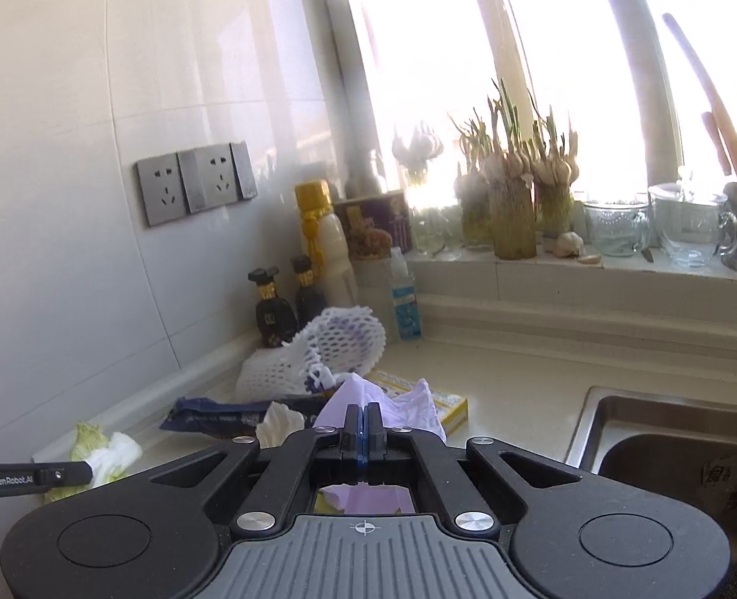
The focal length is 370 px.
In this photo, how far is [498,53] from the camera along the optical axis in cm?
47.4

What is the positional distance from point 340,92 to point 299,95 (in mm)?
102

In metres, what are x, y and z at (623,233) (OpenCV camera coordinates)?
(0.303, -0.084, 0.370)

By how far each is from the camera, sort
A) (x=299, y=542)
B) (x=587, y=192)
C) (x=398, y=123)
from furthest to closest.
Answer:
(x=398, y=123), (x=587, y=192), (x=299, y=542)

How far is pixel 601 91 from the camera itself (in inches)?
15.11

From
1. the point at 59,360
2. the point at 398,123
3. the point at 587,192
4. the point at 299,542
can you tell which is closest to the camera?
the point at 299,542

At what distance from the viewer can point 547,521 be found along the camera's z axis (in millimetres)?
51

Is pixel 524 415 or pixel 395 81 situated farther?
pixel 395 81

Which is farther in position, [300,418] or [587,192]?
[587,192]

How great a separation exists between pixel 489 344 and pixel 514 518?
0.430 m

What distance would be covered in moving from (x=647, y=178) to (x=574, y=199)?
0.108 meters

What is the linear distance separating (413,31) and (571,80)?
0.289 metres

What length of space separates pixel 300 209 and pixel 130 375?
1.042 feet

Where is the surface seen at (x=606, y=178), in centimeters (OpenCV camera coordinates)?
(30.5, -16.1, 39.9)

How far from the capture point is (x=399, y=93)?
58.8 centimetres

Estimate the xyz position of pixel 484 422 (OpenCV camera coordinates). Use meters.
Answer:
(0.110, 0.115, 0.331)

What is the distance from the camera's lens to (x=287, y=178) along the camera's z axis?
0.551 metres

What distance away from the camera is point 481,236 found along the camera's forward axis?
0.497 meters

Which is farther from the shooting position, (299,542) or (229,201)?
(229,201)

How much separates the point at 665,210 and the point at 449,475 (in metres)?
0.434

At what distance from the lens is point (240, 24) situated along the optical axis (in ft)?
1.493

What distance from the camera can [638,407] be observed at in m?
0.294

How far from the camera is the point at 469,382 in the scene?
0.404 metres
